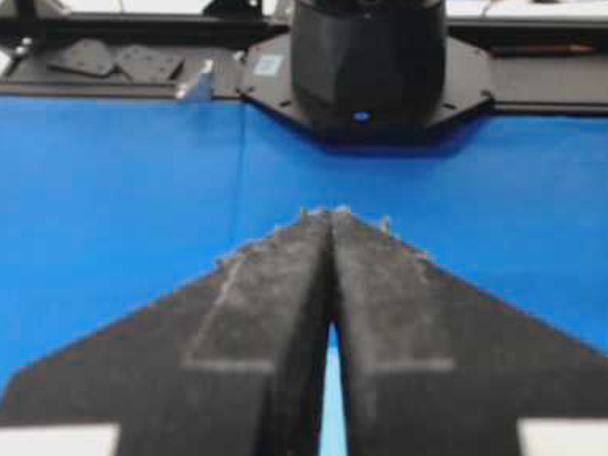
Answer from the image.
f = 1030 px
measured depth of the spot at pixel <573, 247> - 26.8 inches.
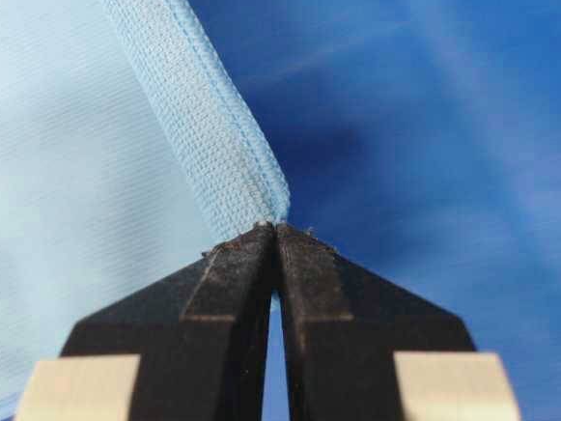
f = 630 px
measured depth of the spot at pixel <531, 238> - 8.3 inches.
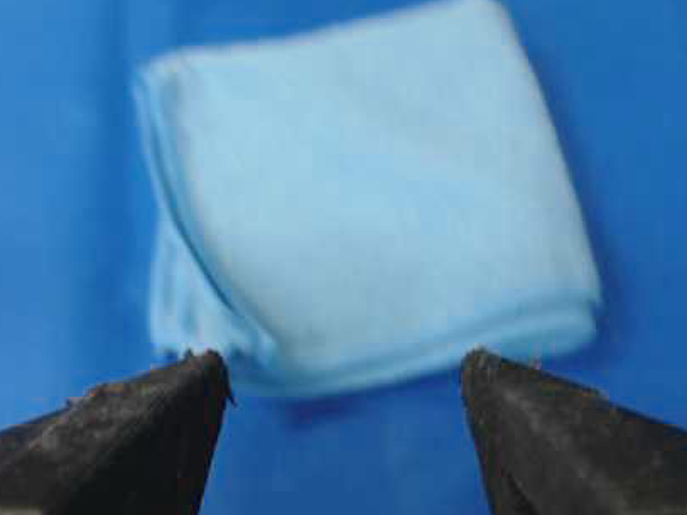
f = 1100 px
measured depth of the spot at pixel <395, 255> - 14.7 inches.
